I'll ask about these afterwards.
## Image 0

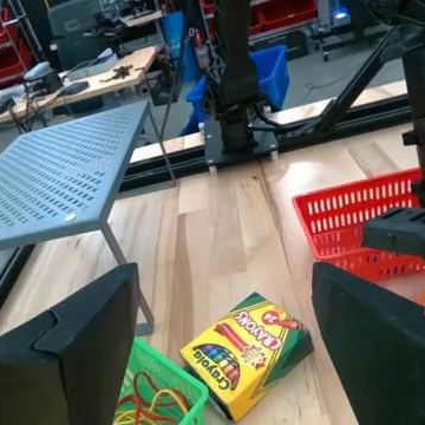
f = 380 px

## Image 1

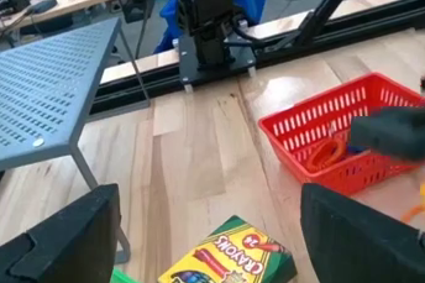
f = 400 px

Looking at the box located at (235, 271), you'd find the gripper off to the left in this shot.
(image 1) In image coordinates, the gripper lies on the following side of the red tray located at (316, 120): left.
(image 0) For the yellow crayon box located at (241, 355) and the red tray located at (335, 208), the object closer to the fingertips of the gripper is the yellow crayon box.
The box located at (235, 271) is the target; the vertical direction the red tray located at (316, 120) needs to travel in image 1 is down.
